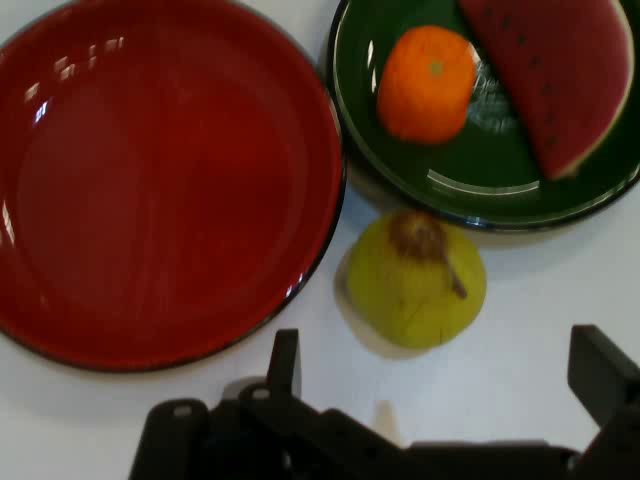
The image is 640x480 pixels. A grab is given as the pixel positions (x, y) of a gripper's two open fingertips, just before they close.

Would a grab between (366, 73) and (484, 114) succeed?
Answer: Yes

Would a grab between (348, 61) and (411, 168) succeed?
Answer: No

